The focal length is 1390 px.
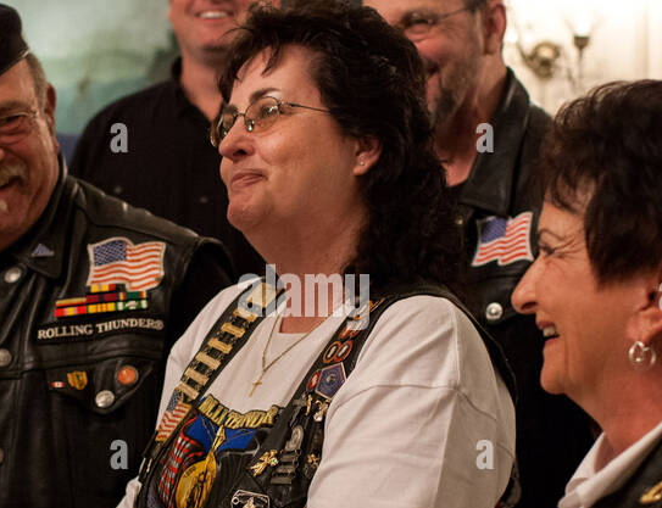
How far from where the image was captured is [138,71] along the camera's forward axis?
22.5ft

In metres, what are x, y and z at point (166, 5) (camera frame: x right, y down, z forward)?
(-0.80, -1.20, 6.82)

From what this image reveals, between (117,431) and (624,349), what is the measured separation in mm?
1224

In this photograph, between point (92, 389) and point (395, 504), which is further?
point (92, 389)

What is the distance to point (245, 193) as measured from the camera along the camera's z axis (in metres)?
2.15

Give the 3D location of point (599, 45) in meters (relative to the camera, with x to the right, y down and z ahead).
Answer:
(1.13, -0.88, 6.01)

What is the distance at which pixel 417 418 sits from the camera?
185 centimetres

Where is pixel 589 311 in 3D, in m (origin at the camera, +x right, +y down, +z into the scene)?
(0.30, 0.07, 1.64)

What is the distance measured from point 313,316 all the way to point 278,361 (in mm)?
94

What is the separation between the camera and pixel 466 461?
73.2 inches

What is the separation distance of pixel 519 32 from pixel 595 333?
14.8 ft

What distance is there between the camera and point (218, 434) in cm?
208

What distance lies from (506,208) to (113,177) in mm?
1353

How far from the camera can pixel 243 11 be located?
399 centimetres

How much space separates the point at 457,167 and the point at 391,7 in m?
0.44

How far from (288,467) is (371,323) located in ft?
0.78

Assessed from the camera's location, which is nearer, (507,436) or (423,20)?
(507,436)

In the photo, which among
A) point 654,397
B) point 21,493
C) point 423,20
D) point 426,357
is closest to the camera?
point 654,397

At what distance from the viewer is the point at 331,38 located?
7.23ft

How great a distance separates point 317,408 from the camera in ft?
6.41

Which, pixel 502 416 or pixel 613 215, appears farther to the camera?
pixel 502 416

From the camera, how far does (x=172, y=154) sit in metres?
3.84

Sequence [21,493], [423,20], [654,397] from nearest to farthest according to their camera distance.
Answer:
[654,397], [21,493], [423,20]
